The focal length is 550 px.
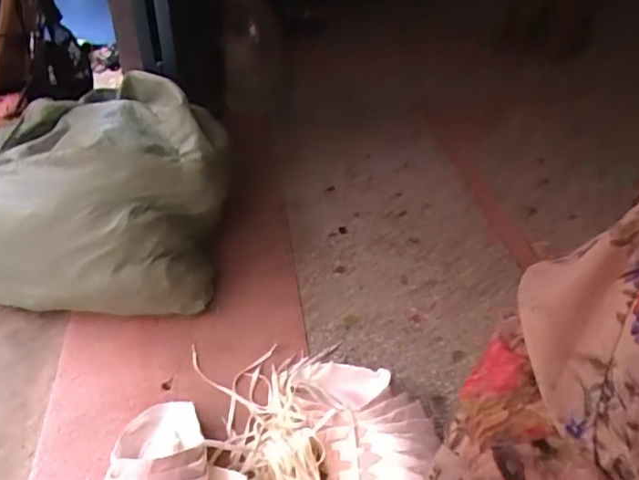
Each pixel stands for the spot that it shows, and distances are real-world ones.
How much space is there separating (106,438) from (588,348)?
894mm

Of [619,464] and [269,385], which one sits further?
[269,385]

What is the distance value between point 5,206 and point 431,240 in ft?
3.285

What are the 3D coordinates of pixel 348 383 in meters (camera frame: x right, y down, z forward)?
(0.055, 0.272, 1.047)

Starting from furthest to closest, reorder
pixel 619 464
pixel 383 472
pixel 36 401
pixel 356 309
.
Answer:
pixel 356 309 → pixel 36 401 → pixel 383 472 → pixel 619 464

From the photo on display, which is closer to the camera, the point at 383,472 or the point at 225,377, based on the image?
the point at 383,472

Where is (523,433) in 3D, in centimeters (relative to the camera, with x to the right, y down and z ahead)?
(11.6, 11.0, 32.1)

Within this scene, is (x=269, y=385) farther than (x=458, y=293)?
No

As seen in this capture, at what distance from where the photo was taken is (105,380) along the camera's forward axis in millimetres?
1052

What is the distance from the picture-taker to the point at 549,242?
1505 mm

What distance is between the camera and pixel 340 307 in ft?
4.075

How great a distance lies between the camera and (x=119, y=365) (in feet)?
3.552

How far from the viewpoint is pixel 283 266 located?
1.417 metres

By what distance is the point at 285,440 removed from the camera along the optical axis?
0.902 metres

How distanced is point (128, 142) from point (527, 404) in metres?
0.927

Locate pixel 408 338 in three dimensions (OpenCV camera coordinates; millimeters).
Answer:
(189, 209, 1183)

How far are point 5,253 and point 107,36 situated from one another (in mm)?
1473

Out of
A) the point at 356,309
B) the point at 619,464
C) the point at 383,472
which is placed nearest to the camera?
the point at 619,464

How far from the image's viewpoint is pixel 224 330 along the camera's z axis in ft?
3.940

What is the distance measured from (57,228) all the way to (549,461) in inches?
39.36

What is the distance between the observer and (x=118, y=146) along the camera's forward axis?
3.425 feet

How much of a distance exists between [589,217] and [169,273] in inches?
46.41

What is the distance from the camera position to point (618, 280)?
303 millimetres
